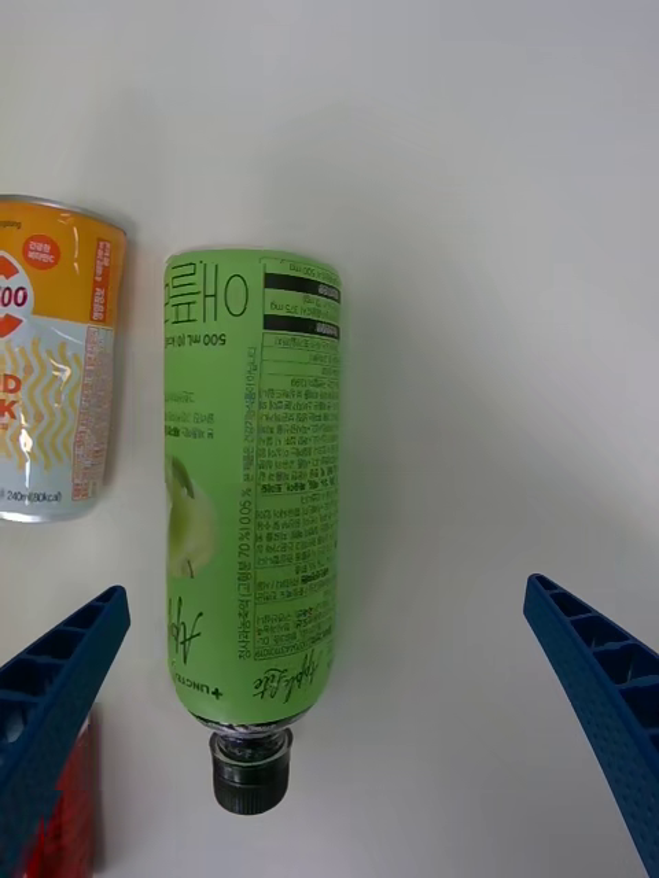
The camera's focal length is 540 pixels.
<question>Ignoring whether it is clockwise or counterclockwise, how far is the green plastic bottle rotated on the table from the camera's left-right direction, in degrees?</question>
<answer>Approx. 89 deg</answer>
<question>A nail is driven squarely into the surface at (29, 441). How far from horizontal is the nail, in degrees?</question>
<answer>Approx. 50 deg</answer>
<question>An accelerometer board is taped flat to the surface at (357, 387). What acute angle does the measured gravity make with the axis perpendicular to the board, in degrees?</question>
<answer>Approx. 0 deg</answer>
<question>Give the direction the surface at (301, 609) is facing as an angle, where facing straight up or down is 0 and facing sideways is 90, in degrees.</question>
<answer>Approx. 58 deg</answer>
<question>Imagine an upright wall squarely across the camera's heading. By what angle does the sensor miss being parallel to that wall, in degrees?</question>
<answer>Approx. 70 deg</answer>
